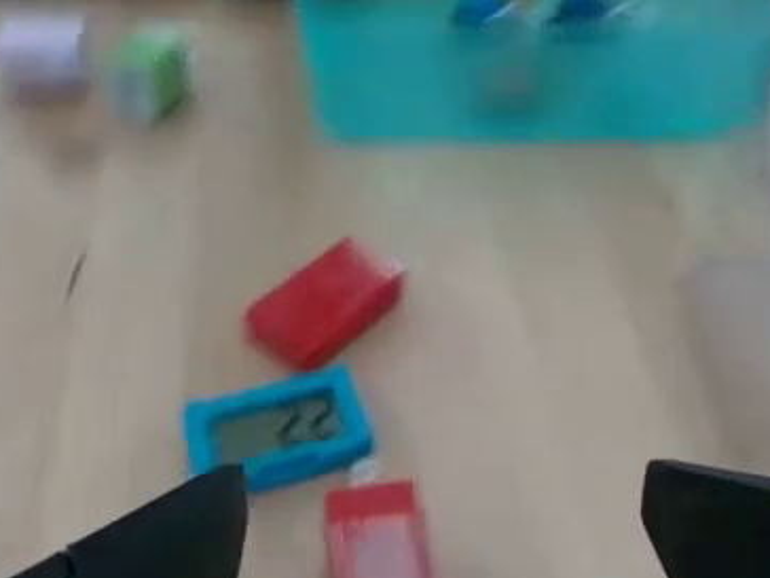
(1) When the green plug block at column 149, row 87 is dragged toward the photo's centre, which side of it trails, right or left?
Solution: left
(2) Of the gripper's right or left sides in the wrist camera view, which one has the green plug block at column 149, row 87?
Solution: left
